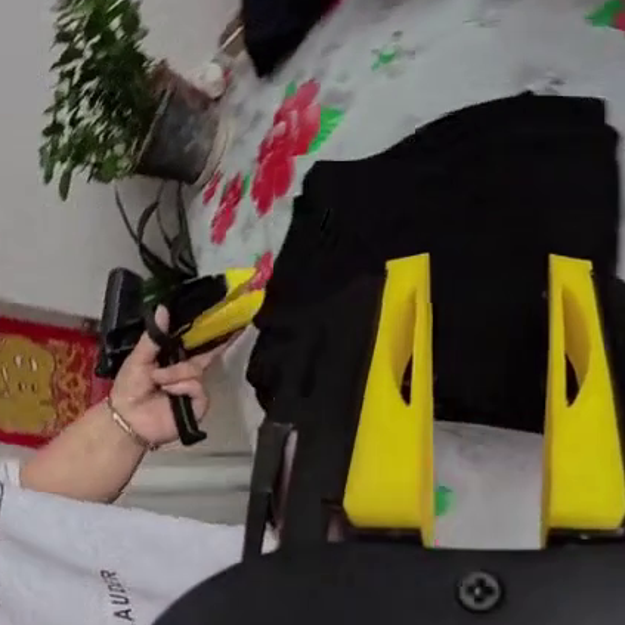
Along the viewing direction, how far away is the spot at (472, 33) (mm)? Roughly is fine. Close to 319 mm.
Please compute the straight-line distance between the spot at (522, 541) and the spot at (219, 149). Give it in mm. Roughly is fine. About 954 mm, straight-line.
Guess how far the spot at (219, 149) is from the lens. Give it in mm. Roughly is fine. Around 942 mm.
Which of the spot at (336, 464) and the spot at (256, 234) is at the front, depth-wise? The spot at (336, 464), it seems.
Check whether the spot at (213, 485) lies at a greater depth than the spot at (522, 541). Answer yes or no. yes
